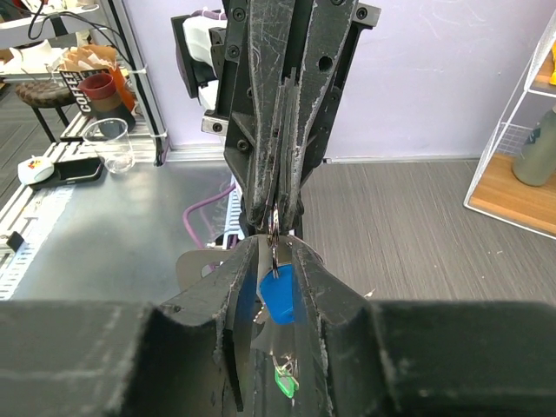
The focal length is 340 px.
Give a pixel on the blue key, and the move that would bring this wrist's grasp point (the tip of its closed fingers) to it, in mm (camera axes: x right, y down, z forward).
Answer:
(279, 294), offset (3, 19, -2)

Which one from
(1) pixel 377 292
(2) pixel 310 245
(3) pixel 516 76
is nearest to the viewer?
(1) pixel 377 292

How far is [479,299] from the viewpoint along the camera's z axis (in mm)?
512

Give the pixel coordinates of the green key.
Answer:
(284,380)

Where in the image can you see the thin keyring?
(274, 228)

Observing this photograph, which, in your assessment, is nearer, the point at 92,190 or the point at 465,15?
the point at 465,15

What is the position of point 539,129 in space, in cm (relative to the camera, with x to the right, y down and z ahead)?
(46.9, -14.3, 60.8)

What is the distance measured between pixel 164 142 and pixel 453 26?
61.7 centimetres

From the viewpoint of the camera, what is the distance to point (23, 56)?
3.430ft

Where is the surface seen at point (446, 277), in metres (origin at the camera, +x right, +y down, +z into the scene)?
(0.266, 0.111, 0.540)

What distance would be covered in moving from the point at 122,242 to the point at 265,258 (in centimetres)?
53.5

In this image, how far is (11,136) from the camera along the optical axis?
223.8 cm

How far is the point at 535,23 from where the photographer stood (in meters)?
0.606

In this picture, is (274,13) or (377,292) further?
(377,292)

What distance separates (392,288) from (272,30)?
1.518 ft

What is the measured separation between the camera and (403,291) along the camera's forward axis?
1.723 feet

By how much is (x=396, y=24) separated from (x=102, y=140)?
26.25 inches

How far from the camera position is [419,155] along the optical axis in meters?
0.760

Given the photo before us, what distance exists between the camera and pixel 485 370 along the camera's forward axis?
0.031 metres

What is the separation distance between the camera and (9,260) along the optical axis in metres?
0.586
